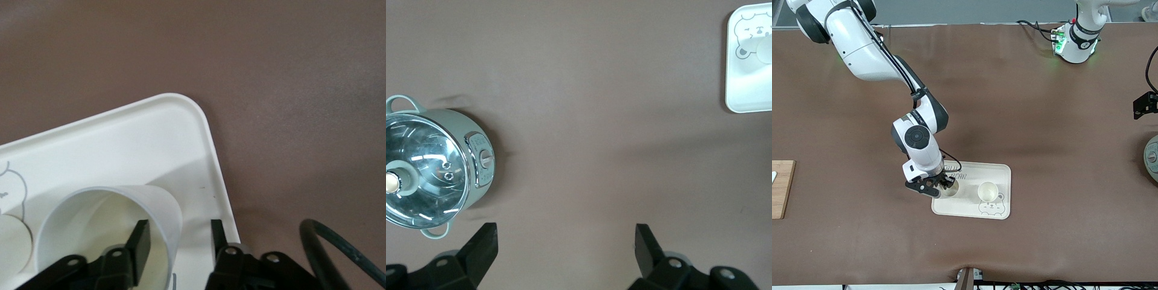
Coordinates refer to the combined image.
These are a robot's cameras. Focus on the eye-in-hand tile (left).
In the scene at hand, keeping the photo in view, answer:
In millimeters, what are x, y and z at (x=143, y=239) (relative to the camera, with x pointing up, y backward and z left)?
(-58, -144, 31)

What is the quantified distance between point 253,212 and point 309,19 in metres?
0.168

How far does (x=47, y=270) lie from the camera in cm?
10.1

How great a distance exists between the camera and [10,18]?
0.230 m

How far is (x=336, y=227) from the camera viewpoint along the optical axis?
0.605ft

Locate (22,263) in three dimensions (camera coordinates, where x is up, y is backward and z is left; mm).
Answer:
(-110, -216, 159)

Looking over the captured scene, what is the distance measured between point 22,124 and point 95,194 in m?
0.125

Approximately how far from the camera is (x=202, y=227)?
0.197 meters

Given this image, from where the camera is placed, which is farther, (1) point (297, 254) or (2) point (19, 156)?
(2) point (19, 156)

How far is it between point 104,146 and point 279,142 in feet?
0.503

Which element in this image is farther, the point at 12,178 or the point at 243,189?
the point at 12,178

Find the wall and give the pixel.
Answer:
[171,220]

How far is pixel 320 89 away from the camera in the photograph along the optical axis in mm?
190

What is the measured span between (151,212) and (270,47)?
16.3 cm

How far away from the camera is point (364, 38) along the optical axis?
0.612 ft

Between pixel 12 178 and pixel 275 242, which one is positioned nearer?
pixel 275 242

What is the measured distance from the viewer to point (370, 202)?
182 mm

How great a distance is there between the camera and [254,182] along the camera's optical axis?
194mm
